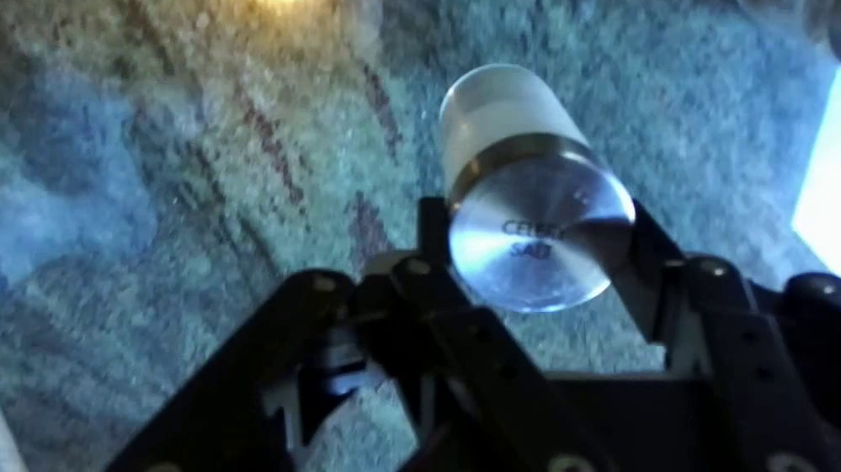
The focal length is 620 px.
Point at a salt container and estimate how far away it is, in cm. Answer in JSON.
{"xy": [517, 107], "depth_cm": 17.3}
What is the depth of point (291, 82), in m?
0.288
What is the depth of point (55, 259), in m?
0.344
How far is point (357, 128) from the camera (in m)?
0.295
